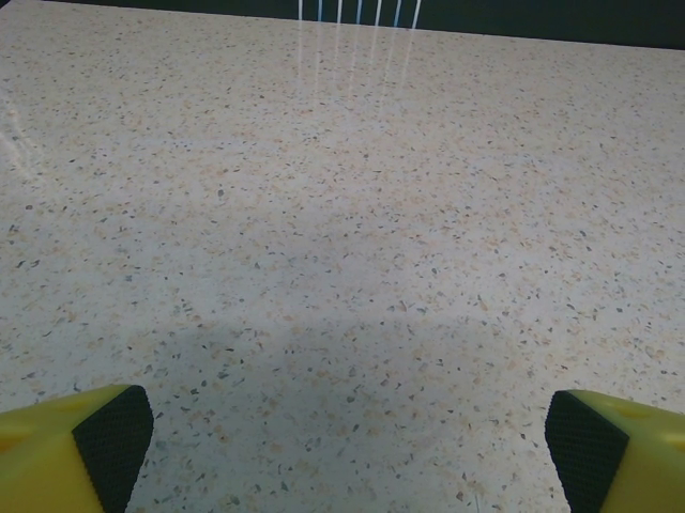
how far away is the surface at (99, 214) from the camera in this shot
22.0 cm.
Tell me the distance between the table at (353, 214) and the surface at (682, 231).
20.1 cm.
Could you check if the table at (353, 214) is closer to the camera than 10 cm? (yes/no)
No.
